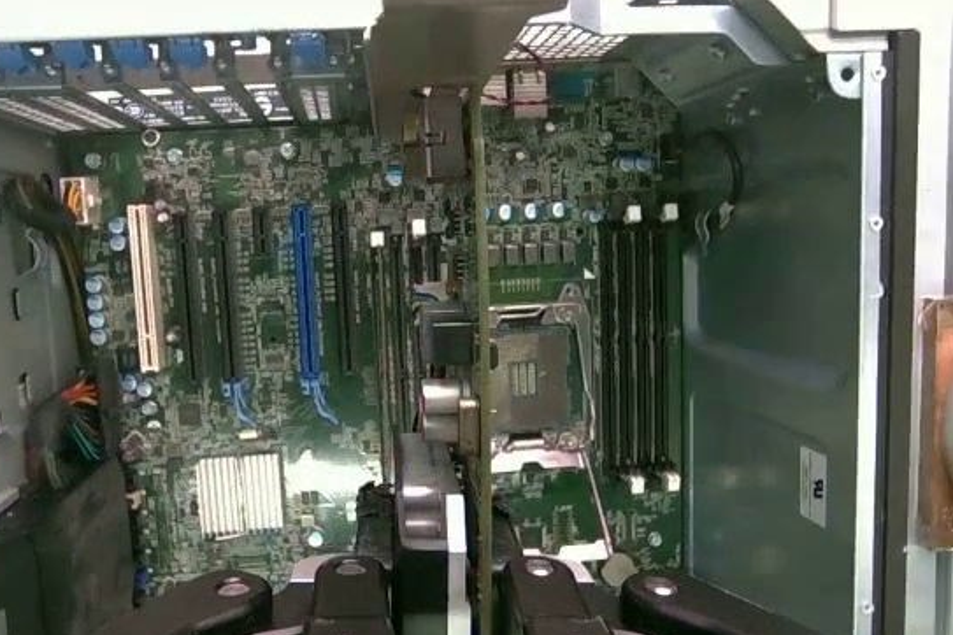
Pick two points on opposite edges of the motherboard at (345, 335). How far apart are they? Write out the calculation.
True size ≈ 31.4 cm
Edges: (99, 351), (677, 315)
Size in pixels = √((677 − 99)² + (351 − 315)²) = 579 px
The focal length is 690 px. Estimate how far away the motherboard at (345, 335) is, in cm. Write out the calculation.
Depth = focal length × true size / size in pixels = 690 × 31.4 / 579 = 37.4 cm
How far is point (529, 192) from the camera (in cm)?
37.1
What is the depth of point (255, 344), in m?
0.37
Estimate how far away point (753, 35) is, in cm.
23.7
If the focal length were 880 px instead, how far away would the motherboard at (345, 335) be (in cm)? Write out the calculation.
Depth = focal length × true size / size in pixels = 880 × 31.4 / 579 = 47.7 cm
